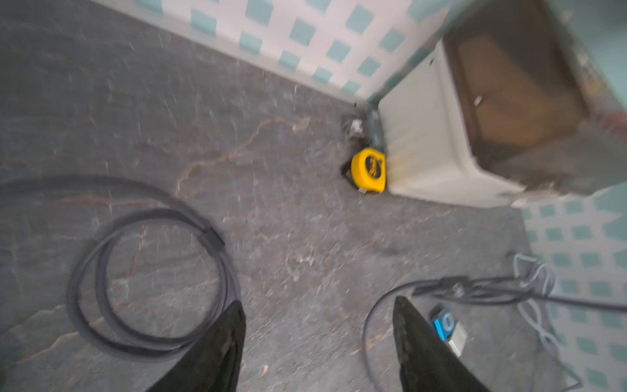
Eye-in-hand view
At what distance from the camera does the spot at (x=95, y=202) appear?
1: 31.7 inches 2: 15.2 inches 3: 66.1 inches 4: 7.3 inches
4
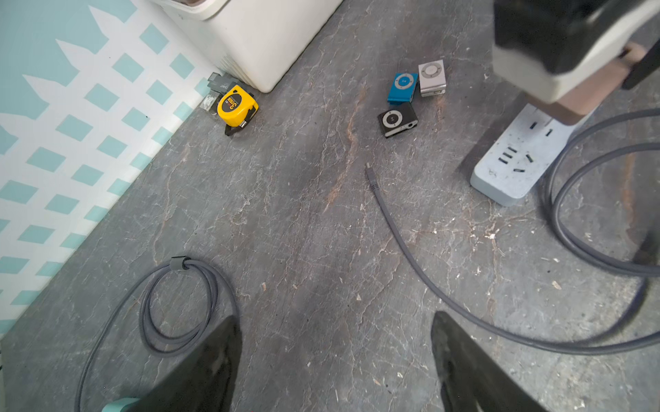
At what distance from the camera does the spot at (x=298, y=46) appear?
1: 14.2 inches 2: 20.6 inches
1
